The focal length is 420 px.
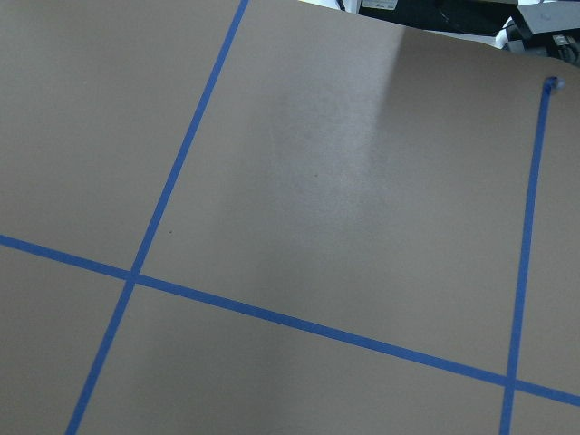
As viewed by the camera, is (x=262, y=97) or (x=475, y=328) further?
(x=262, y=97)

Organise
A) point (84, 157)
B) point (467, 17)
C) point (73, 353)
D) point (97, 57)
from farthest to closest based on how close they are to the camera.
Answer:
1. point (467, 17)
2. point (97, 57)
3. point (84, 157)
4. point (73, 353)

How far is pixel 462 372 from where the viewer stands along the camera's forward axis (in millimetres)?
422

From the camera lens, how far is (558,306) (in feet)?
1.458

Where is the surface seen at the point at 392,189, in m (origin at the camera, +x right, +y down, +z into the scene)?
(0.116, -0.030, 0.479)

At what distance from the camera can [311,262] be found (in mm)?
451

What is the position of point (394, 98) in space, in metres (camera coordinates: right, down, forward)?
(0.127, -0.145, 0.515)

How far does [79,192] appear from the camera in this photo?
0.466m

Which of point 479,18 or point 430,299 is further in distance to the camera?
point 479,18

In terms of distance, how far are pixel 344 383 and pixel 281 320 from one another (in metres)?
0.088

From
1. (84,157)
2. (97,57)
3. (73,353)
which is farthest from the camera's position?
(97,57)

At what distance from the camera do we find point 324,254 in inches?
17.88

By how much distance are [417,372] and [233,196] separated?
0.876ft

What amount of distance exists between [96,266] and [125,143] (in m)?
0.145

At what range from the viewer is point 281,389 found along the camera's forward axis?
0.413m

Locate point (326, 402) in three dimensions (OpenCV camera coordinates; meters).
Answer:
(0.035, 0.183, 0.410)

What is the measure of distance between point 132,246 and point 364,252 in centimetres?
25.0

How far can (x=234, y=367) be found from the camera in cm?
41.7

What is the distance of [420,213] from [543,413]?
9.15 inches

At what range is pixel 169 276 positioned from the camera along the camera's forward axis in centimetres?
44.2

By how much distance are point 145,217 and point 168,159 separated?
0.237 feet

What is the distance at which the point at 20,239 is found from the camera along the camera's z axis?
0.448 m

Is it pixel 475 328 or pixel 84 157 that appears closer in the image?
pixel 475 328
